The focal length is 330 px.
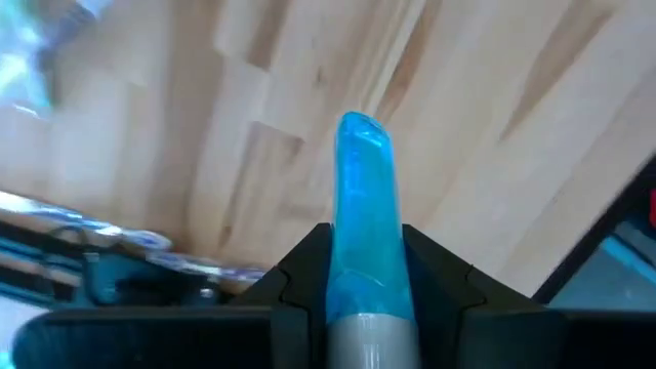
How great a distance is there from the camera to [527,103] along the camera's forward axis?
25.5cm

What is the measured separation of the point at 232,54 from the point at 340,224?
0.20 metres

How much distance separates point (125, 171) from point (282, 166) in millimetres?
131

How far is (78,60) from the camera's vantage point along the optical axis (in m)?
0.24

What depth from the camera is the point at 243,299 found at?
0.204ft

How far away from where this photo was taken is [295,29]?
23.5cm

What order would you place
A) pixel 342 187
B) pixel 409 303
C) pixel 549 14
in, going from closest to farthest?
1. pixel 409 303
2. pixel 342 187
3. pixel 549 14

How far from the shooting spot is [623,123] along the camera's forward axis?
0.26 m

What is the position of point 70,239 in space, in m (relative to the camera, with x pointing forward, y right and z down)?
(0.291, -0.231, 0.046)

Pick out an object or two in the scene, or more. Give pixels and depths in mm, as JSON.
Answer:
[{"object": "blue tube", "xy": [365, 214], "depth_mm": 93}]

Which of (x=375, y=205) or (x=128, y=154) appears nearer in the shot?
(x=375, y=205)

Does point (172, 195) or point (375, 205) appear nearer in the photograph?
point (375, 205)

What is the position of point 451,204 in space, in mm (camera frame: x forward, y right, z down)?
(289, 106, 15)

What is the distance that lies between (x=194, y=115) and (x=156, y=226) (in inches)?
4.29

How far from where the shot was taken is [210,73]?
0.807ft

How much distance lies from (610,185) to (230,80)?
327 mm

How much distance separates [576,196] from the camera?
0.938 ft

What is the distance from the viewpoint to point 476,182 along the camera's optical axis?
281mm
